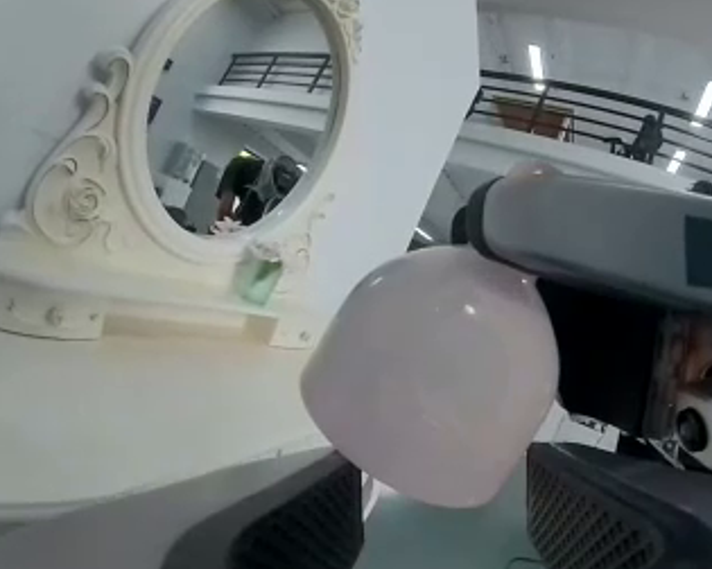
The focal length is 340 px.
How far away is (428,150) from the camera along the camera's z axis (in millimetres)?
1265

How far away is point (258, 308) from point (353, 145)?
19.74 inches

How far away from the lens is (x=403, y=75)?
37.43 inches

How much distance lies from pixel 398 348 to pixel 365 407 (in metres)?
0.018

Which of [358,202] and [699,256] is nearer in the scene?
[699,256]

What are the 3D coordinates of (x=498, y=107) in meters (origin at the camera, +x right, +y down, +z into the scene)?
(1.540, -2.075, 3.381)

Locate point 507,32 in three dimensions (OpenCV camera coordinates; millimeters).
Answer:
(2091, -3938, 4117)

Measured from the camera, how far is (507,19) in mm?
3893

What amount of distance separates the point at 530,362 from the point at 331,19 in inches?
34.97

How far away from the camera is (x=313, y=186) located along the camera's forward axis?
2.873 ft

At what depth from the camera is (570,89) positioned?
289.1cm

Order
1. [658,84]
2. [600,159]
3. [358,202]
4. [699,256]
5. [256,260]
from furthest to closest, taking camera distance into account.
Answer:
[658,84] > [600,159] > [358,202] > [256,260] > [699,256]

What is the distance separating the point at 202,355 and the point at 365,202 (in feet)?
2.129

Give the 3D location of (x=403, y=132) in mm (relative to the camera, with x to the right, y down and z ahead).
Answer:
(141, -511, 1075)

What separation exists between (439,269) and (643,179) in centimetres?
333.9

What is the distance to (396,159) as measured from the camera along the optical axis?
1.113 m

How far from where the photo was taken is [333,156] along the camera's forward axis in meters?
0.877

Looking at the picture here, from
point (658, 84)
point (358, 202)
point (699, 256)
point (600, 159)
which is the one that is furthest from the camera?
point (658, 84)

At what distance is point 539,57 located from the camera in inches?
164.73

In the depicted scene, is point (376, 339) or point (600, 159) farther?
point (600, 159)

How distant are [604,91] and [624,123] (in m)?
0.448

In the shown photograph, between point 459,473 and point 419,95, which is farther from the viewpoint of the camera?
point 419,95

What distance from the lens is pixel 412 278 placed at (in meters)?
0.092
